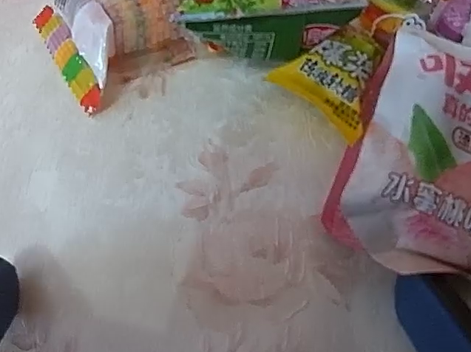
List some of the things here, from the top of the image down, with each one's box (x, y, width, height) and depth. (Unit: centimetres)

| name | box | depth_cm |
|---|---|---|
| green snack packet | [177, 0, 187, 61] | 13.0 |
| yellow snack packet | [266, 23, 117, 121] | 12.9 |

